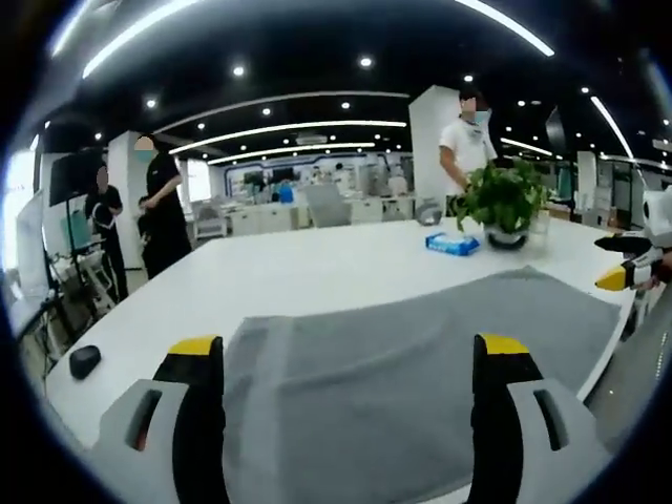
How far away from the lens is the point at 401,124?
4810 millimetres

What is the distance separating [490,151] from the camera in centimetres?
142.7

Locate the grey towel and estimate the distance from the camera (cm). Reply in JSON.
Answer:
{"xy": [420, 368], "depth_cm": 23.6}

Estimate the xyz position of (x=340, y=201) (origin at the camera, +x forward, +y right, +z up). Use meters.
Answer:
(1.913, -0.028, 0.374)

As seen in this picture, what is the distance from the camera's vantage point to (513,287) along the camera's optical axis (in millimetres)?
383

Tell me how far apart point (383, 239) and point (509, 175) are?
0.528 meters

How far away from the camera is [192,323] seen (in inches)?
13.49

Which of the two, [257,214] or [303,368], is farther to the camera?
[257,214]

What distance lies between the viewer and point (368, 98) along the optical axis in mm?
3700

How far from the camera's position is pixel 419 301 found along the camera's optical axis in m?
0.396

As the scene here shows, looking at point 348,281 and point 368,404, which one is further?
point 348,281

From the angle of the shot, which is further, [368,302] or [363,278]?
[363,278]

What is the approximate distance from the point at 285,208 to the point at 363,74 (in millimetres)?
2500

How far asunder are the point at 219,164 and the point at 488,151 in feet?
19.544

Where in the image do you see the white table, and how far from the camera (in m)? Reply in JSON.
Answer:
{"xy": [305, 273], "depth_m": 0.579}

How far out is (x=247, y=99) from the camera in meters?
2.982

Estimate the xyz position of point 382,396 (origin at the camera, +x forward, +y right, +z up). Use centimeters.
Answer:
(20.3, 4.3, -16.9)

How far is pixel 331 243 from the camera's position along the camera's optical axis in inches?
34.43

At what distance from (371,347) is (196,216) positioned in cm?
273.2
